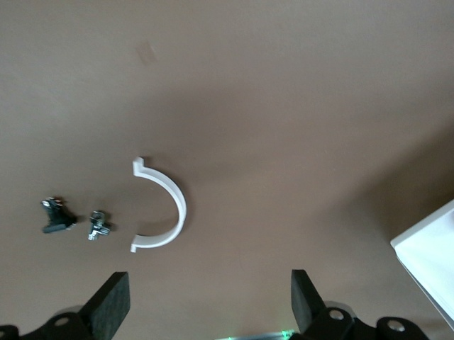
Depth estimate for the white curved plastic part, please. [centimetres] 46.0 cm
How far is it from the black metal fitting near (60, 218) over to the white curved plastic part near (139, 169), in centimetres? 19.3 cm
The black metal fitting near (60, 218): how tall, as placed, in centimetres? 2.2 cm
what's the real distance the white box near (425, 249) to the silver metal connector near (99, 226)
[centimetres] 60.0 cm
